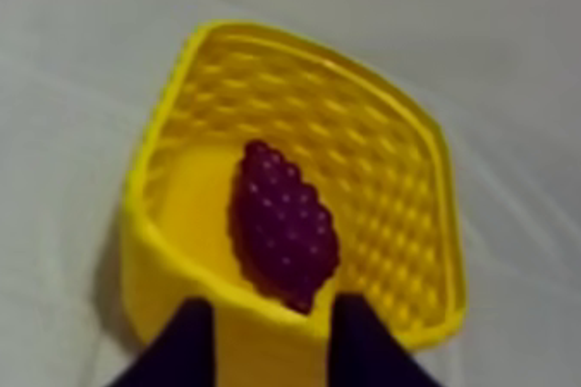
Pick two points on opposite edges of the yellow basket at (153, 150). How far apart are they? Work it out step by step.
Real size ≈ 17.1 cm
Edges: (133, 156), (467, 312)
Size in pixels = √((467 − 133)² + (312 − 156)²) = 369 px
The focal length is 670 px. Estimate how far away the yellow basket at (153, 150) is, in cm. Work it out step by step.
Distance from the camera = focal length × real size / size in pixels = 670 × 17.1 / 369 = 31.0 cm
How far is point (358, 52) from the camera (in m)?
0.64
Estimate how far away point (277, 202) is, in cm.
38.4
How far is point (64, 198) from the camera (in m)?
0.38
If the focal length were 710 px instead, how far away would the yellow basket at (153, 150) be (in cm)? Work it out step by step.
Distance from the camera = focal length × real size / size in pixels = 710 × 17.1 / 369 = 32.9 cm
